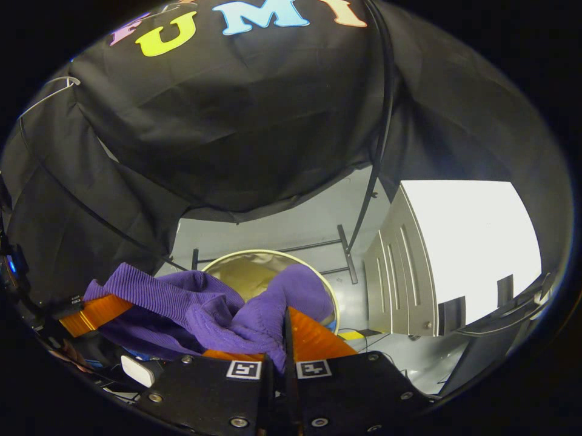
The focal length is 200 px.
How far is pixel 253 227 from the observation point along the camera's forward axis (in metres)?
1.013

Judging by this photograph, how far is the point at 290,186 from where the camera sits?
97.7cm

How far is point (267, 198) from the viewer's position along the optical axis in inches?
39.79

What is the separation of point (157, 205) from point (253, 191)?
62.2 cm

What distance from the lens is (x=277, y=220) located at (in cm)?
100.0

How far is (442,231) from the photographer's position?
0.899 feet

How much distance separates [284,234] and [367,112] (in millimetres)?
836

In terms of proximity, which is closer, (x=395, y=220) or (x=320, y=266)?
(x=395, y=220)

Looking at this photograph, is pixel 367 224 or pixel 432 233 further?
pixel 367 224

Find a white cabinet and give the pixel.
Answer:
[405,284]

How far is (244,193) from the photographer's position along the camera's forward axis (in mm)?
976

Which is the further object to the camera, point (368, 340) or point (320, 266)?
point (320, 266)

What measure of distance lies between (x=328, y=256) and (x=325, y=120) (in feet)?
2.249

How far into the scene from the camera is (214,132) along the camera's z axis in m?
0.693

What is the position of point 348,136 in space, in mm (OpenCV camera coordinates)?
(294, -461, 863)

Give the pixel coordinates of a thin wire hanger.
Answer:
(56, 92)

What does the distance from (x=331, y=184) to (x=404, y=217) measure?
69.4 cm

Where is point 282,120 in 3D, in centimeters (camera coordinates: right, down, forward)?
(-2.8, -45.7, 71.2)

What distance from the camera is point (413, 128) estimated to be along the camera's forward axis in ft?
2.485
